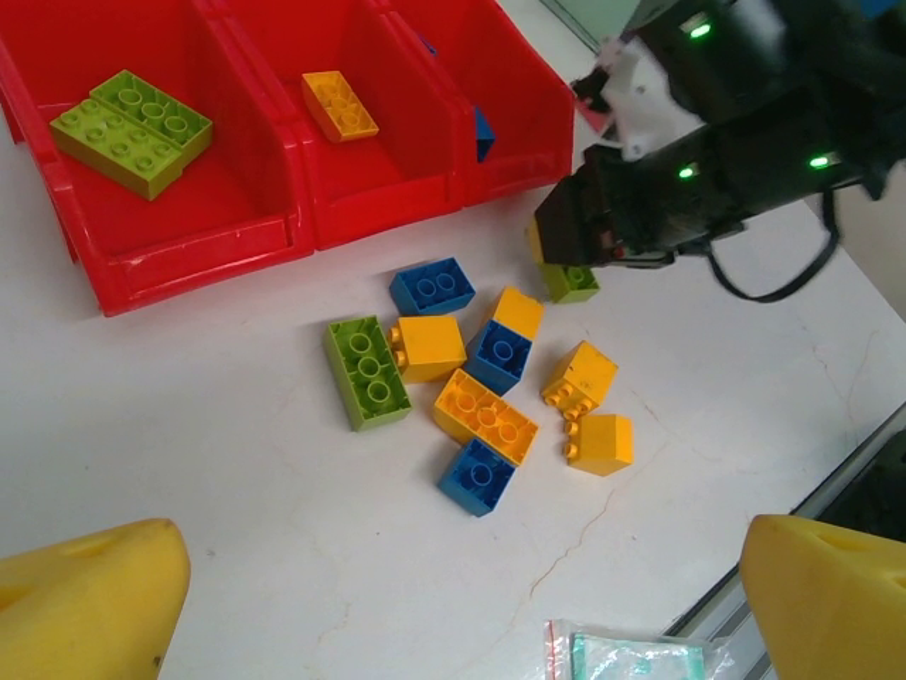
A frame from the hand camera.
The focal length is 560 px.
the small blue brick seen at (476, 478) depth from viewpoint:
0.327m
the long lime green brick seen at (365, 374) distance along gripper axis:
0.220m
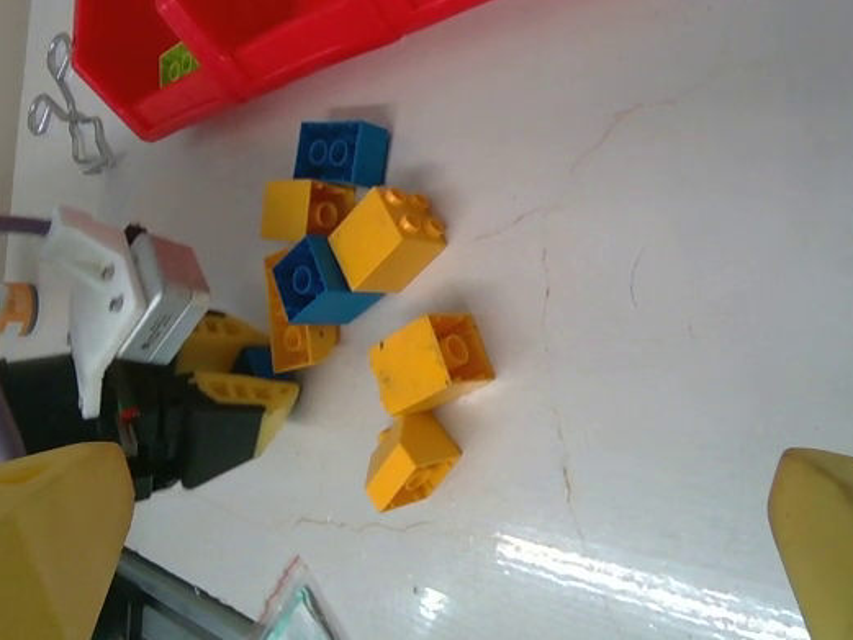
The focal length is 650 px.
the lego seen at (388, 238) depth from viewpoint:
0.284m
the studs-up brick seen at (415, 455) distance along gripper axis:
0.132m
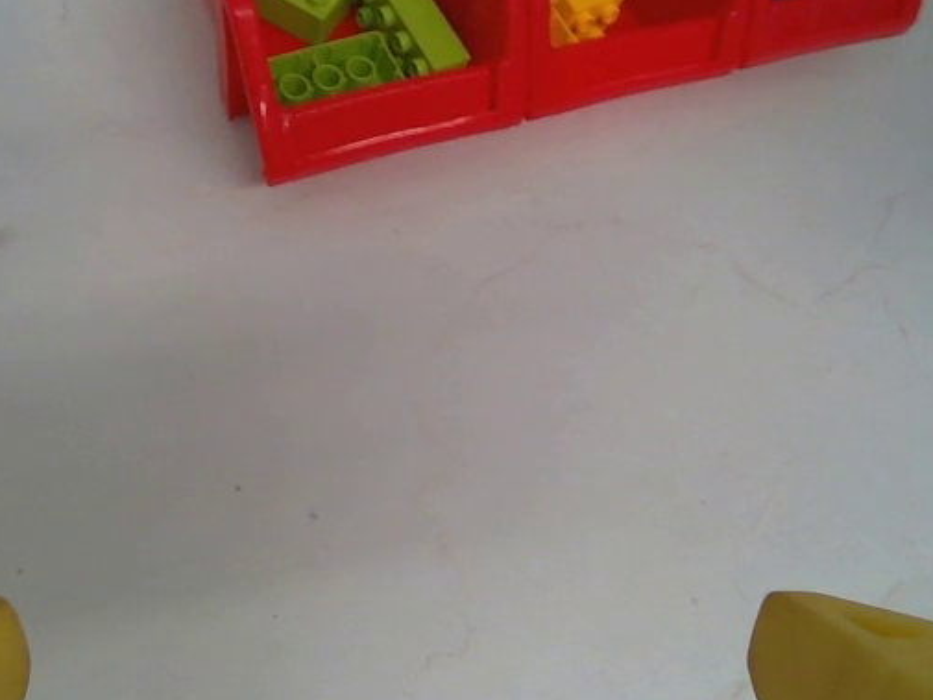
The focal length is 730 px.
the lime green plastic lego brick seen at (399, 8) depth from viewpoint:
0.320m
